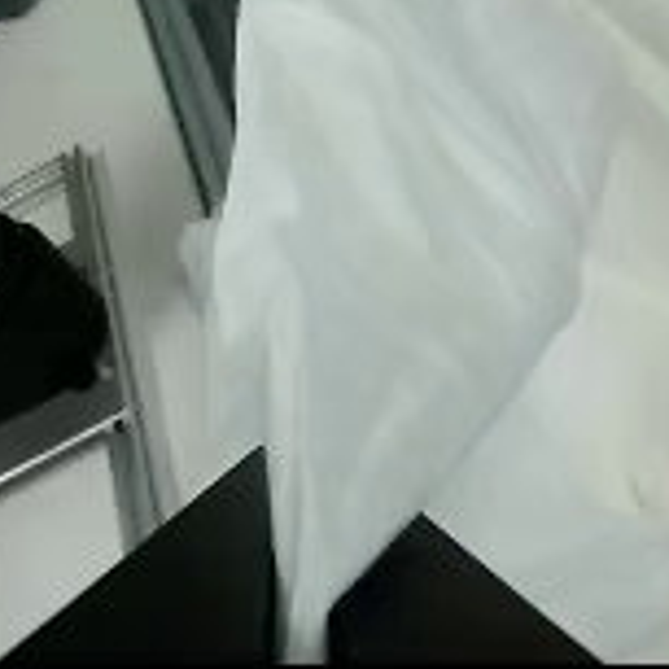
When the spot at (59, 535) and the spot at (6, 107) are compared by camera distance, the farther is the spot at (6, 107).
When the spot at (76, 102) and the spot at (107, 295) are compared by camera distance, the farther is the spot at (76, 102).
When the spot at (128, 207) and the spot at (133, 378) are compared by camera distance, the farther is the spot at (128, 207).
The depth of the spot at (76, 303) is 64.5 cm.
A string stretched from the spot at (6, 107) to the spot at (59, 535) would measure 51.2 cm.
